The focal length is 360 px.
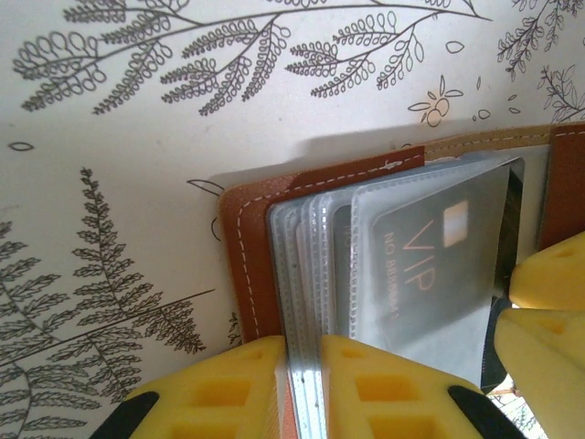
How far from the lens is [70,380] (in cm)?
7.6

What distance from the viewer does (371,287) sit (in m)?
0.088

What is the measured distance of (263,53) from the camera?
0.242 ft

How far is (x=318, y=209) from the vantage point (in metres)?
0.078

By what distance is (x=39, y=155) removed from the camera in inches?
2.45

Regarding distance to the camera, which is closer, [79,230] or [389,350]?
[79,230]

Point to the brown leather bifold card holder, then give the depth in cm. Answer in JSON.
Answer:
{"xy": [241, 265], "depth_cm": 8.2}

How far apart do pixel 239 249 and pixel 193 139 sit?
2.6 cm

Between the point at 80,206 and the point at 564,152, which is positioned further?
the point at 564,152

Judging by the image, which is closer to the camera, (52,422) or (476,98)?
(52,422)

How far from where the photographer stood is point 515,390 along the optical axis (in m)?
0.171

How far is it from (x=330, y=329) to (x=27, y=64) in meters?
0.081

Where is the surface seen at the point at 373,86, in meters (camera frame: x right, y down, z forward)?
(0.019, -0.033, 0.087)

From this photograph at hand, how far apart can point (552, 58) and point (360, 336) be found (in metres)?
0.107

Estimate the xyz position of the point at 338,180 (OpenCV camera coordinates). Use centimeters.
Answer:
(1.0, -1.0, 8.6)

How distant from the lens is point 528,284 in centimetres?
10.9

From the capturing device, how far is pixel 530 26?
0.105 metres

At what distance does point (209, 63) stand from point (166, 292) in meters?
0.050
